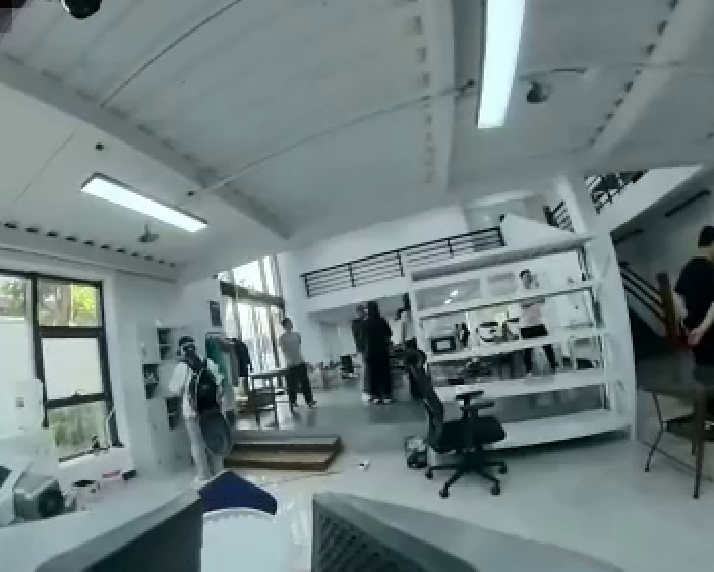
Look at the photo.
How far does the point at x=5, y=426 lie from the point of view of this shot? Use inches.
56
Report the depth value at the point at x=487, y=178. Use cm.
357
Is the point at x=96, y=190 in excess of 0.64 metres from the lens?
Yep.
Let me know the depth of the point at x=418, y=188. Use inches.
146
